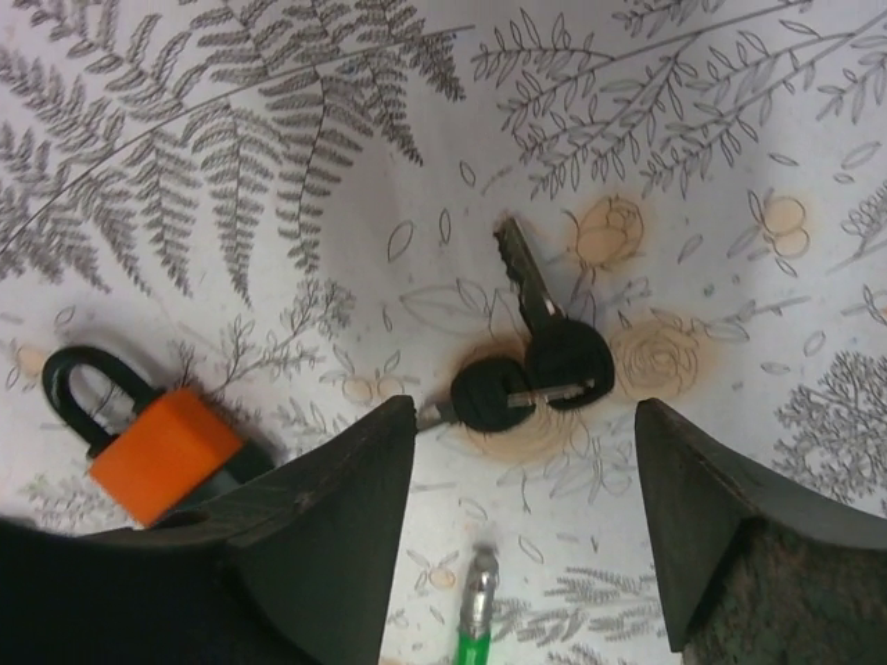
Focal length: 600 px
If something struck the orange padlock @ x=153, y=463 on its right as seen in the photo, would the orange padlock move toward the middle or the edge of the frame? the edge
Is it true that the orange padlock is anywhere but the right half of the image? yes
